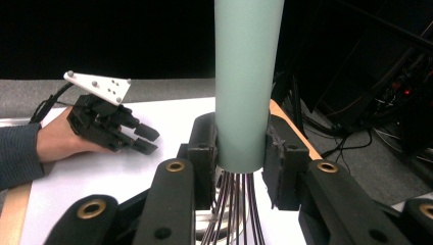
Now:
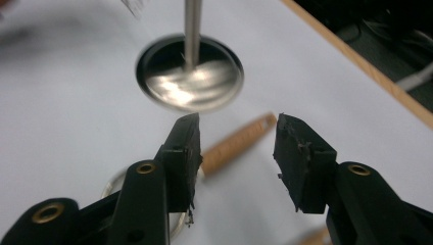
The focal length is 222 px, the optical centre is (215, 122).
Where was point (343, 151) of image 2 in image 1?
out of view
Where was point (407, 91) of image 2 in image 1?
hidden
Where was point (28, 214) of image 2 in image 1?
on the gripper
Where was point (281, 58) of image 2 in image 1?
hidden
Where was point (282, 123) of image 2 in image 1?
on the gripper
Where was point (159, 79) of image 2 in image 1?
hidden
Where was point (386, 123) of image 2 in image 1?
out of view
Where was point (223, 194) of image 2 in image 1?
out of view
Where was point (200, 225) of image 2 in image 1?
out of view
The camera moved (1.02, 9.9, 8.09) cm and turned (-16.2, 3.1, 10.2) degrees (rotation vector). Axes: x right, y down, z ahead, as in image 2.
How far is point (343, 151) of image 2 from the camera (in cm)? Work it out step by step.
Match in image 1: out of view, so can't triangulate
Estimated depth ≈ 26.9 cm
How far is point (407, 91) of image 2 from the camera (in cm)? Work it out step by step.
Match in image 1: hidden, so can't triangulate
Estimated depth ≈ 123.0 cm
